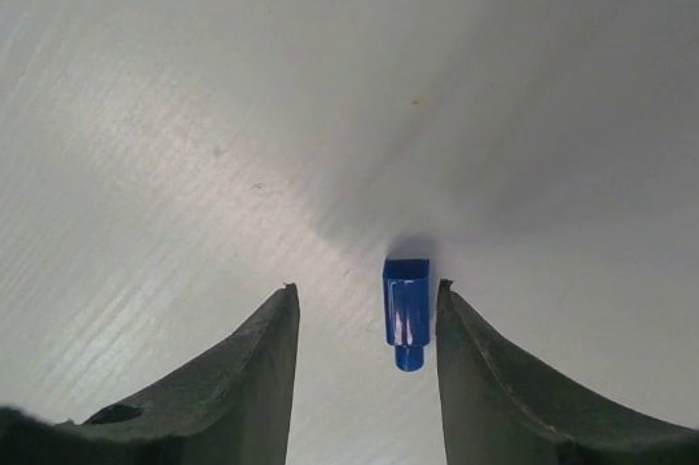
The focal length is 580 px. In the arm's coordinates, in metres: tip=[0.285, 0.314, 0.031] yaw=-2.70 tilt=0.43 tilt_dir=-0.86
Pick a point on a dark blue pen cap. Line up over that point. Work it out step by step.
Dark blue pen cap: pixel (404, 271)
Spot straight below the gripper: (375, 257)
Error right in the image ≈ 0.009 m
Error up in the image ≈ -0.001 m
Image right, in the arm's axes = (cos(yaw), sin(yaw)) = (cos(-2.70), sin(-2.70)) = (-0.904, -0.427)
Image up, in the arm's axes = (-sin(yaw), cos(yaw)) = (0.427, -0.904)
Move = error right × image right + error up × image up = 0.009 × (-0.904, -0.427) + (-0.001) × (0.427, -0.904) = (-0.009, -0.003) m
New position = tip + move = (0.285, 0.314) + (-0.009, -0.003) = (0.276, 0.311) m
Distance to move = √((-0.009)² + (-0.003)²) = 0.009 m
Lined up before moving (within 0.02 m)? 0.009 < 0.02, so yes
